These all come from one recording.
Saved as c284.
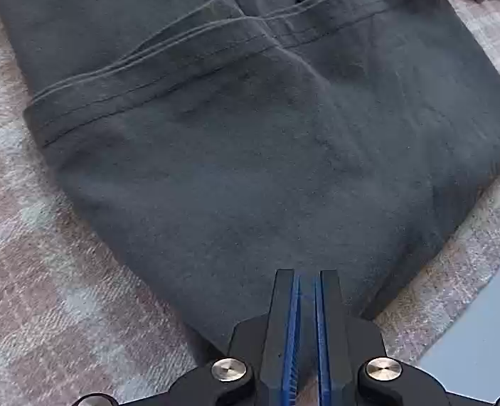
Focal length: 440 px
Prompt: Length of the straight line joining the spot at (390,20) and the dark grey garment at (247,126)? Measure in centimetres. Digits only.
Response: 11.9

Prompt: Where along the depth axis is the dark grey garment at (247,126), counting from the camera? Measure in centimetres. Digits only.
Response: 17.8

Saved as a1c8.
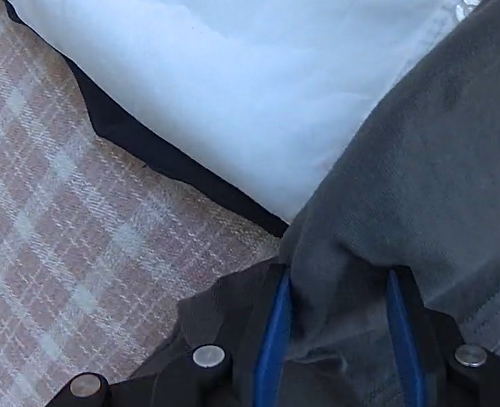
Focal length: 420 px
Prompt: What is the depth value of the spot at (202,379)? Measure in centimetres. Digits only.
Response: 7.5

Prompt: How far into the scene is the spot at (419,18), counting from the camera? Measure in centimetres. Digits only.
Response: 10.5

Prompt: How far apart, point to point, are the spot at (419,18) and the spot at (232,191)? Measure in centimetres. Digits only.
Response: 7.9

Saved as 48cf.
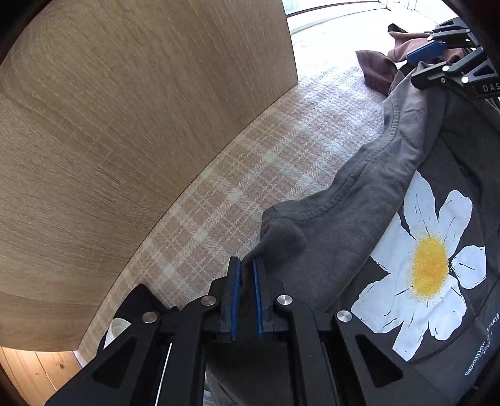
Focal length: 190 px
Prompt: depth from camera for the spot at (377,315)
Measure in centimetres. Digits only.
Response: 9.8

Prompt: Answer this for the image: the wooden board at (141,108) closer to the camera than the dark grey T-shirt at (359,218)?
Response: Yes.

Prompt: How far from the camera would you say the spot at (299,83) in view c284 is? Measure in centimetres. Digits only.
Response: 18.9

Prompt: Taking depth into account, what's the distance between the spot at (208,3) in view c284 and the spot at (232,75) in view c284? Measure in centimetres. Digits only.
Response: 3.7

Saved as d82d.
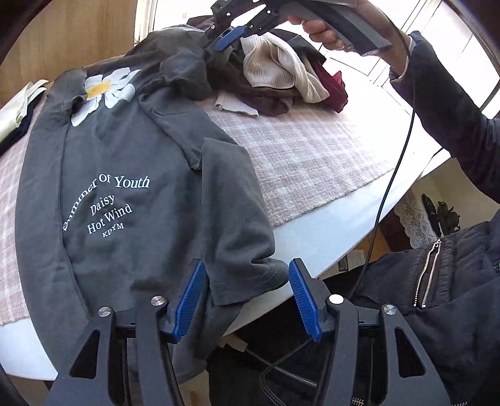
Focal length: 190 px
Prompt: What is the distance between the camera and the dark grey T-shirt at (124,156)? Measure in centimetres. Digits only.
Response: 18.1

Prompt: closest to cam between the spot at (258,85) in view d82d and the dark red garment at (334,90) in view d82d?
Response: spot at (258,85) in view d82d

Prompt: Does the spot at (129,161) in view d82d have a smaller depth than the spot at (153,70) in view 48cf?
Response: No.

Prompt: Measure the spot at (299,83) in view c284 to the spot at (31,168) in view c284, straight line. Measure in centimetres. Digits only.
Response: 12.0

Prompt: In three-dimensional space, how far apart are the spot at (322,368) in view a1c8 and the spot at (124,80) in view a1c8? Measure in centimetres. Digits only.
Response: 12.1

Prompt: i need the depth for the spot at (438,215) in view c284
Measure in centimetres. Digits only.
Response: 20.6

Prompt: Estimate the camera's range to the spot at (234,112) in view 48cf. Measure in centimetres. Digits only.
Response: 15.0

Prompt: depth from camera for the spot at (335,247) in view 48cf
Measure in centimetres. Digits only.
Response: 11.2

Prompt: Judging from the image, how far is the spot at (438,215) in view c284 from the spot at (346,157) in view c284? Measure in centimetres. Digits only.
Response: 6.0

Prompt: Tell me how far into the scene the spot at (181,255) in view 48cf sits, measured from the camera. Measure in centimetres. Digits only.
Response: 13.8

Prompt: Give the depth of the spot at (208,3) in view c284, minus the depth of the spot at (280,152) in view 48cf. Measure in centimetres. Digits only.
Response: 3.7

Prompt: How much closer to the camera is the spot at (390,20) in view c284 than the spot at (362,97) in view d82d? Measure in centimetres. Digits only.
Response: 31.2

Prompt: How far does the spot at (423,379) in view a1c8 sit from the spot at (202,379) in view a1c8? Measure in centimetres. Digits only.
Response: 4.2

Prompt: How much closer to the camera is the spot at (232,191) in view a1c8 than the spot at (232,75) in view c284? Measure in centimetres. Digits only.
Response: 4.3

